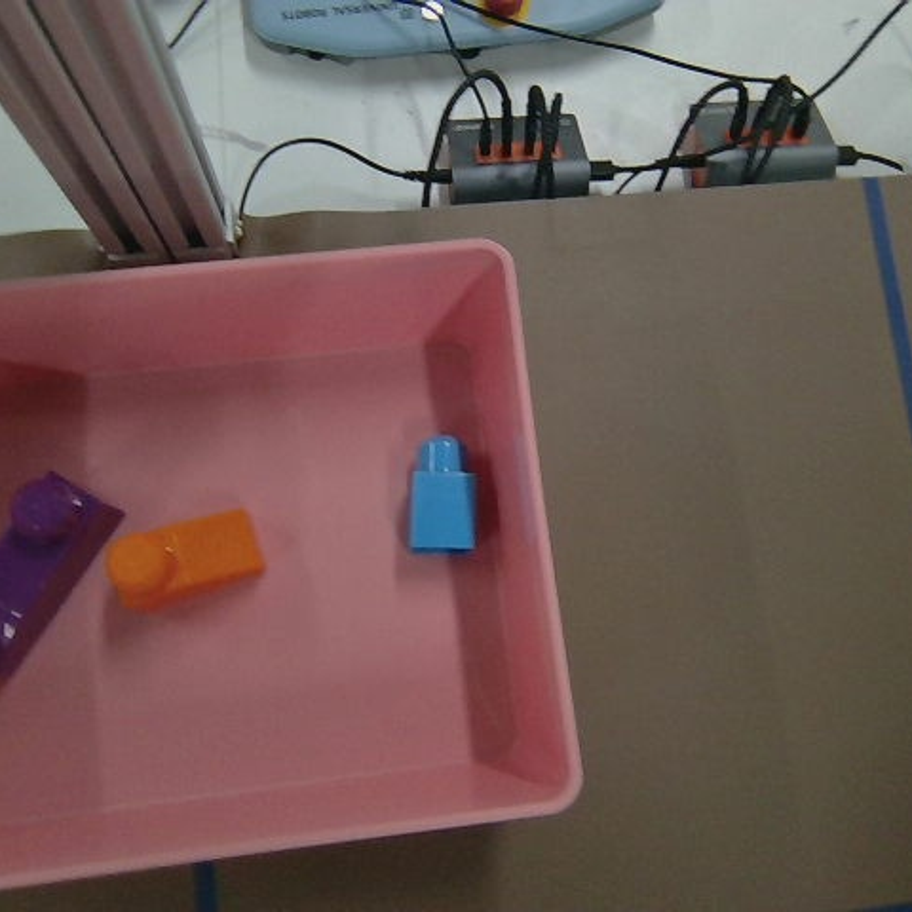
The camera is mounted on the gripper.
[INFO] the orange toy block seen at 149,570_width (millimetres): 33
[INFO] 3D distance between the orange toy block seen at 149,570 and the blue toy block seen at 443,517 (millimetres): 138
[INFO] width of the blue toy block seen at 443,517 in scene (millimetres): 31
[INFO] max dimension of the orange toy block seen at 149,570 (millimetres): 69
